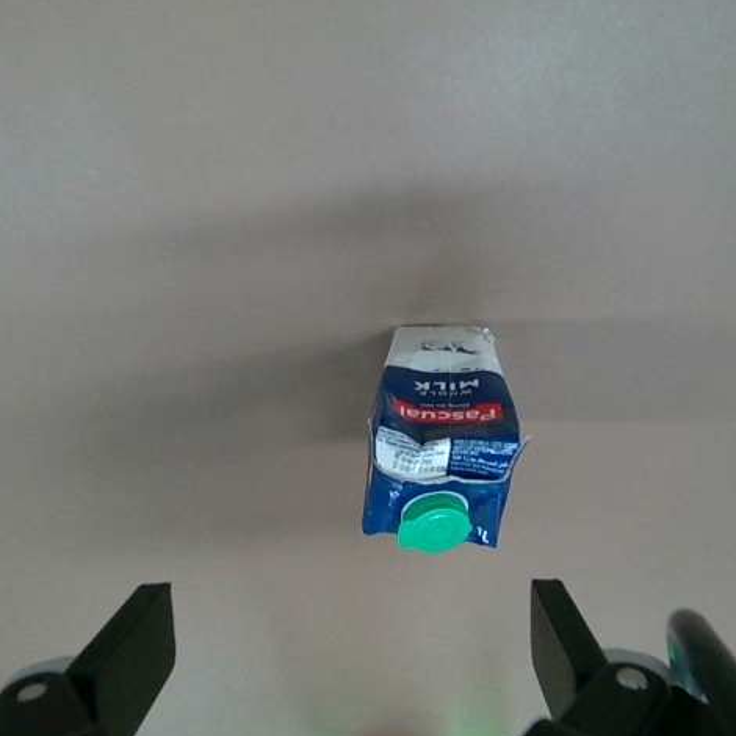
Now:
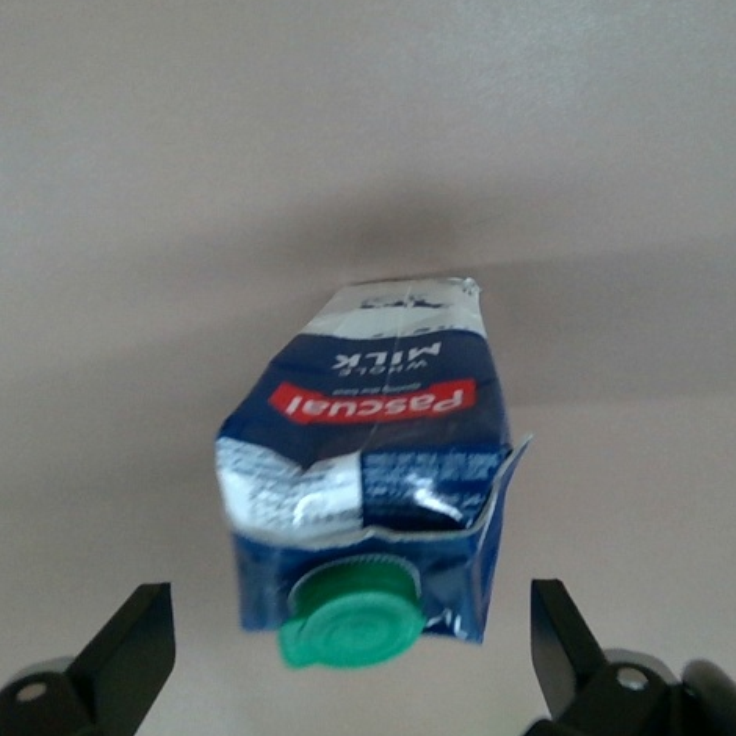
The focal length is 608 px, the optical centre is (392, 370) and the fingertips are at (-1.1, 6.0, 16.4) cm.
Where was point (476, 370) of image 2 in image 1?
[501, 397]
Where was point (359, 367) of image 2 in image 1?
[430, 390]
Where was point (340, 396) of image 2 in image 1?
[424, 407]
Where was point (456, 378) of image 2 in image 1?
[490, 402]
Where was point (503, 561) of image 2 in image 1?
[506, 514]
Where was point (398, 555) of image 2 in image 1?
[459, 494]
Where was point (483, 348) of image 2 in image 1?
[503, 384]
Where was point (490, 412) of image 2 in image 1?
[512, 422]
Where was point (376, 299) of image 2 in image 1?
[430, 343]
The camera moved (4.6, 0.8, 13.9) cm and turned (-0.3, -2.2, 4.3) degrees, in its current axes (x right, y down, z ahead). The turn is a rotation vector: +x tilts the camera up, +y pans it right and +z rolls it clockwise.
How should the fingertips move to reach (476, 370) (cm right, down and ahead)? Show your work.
In image 1: (501, 397)
Lens distortion: small
Corrected for the turn = (501, 397) rotated by (0.3, 2.2, -4.3) degrees = (527, 385)
Parallax in x = 527 - 476 = 51 px
Pixels from centre = 527 - 392 = 135 px
Depth = (focal length × move right - pixels from centre × move ahead) / parallax = (608 × 4.6 - 135 × 13.9) / 51 = (2796.8 - 1876.5) / 51 = 920.3 / 51 = 18.0 cm
Right of the camera = (x - centre x) × depth / focal length = (476 - 392) × 18.0 / 608 = 2.5 cm
Down from the camera = (y - centre y) × depth / focal length = (370 - 370) × 18.0 / 608 = 0.0 cm
From the fingertips = (right, down, depth) - fingertips = (2.5, 0.0, 18.0) - (-1.1, 6.0, 16.4) = (3.6, -6.0, 1.6) cm
Would the fingertips close on that exact spot? no
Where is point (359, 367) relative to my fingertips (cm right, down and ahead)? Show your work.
In image 1: (430, 390)
Lens distortion: small
Corrected for the turn = (430, 390) rotated by (0.3, 2.2, -4.3) degrees = (455, 383)
Parallax in x = 455 - 359 = 96 px
Pixels from centre = 455 - 392 = 63 px
Depth = (focal length × move right - pixels from centre × move ahead) / parallax = (608 × 4.6 - 63 × 13.9) / 96 = (2796.8 - 875.7) / 96 = 1921.1 / 96 = 20.0 cm
Right of the camera = (x - centre x) × depth / focal length = (359 - 392) × 20.0 / 608 = -1.1 cm
Down from the camera = (y - centre y) × depth / focal length = (367 - 370) × 20.0 / 608 = -0.1 cm
From the fingertips = (right, down, depth) - fingertips = (-1.1, -0.1, 20.0) - (-1.1, 6.0, 16.4) = (0.0, -6.1, 3.6) cm
Would the fingertips close on that exact spot? no
